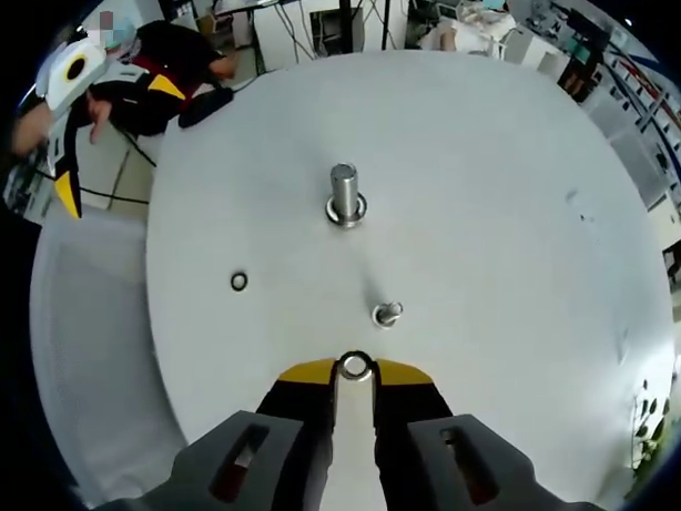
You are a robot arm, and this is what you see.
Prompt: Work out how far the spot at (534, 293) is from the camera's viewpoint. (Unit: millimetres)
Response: 186 mm

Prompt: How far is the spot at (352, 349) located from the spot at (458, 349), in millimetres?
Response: 94 mm

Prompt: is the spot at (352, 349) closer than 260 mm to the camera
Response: yes

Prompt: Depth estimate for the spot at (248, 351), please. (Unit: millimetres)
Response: 186 mm

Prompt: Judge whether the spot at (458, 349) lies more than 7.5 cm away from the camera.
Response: yes

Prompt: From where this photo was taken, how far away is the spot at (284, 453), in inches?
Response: 1.6 in

